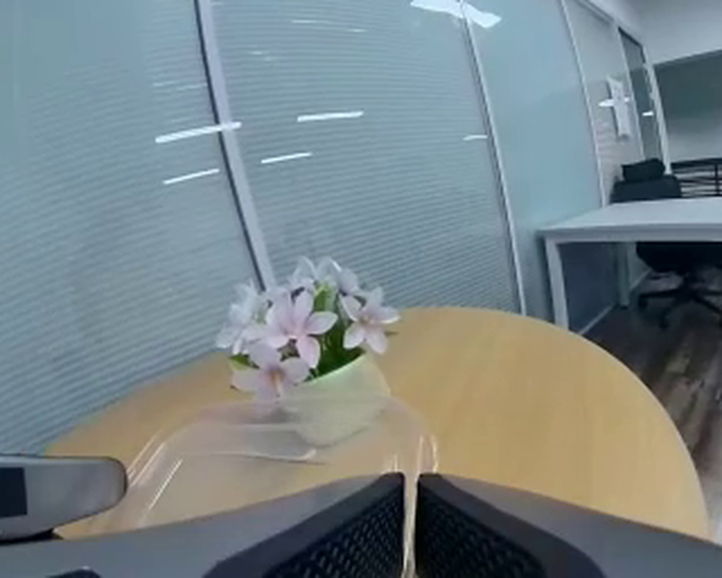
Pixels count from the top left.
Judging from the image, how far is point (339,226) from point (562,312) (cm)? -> 125.4
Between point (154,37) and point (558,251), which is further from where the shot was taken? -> point (558,251)
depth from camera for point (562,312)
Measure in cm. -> 156.5
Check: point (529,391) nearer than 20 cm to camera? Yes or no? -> no
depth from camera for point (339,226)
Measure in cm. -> 106.9
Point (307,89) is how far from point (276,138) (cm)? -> 19.4
